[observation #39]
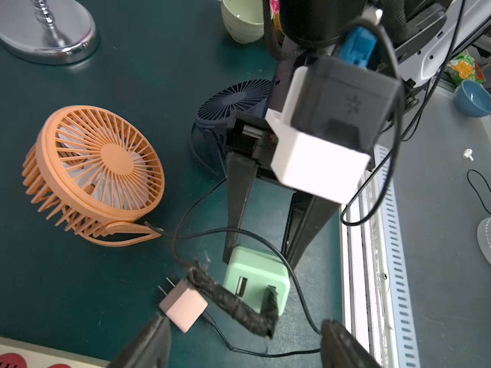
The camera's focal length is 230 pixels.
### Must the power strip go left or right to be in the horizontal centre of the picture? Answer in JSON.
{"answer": "right"}

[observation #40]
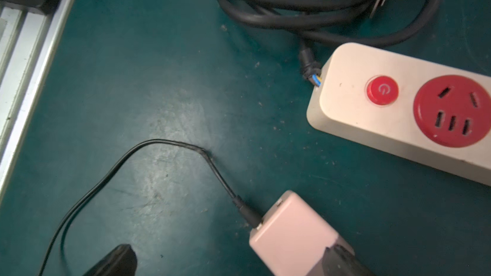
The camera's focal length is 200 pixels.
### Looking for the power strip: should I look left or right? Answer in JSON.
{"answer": "right"}

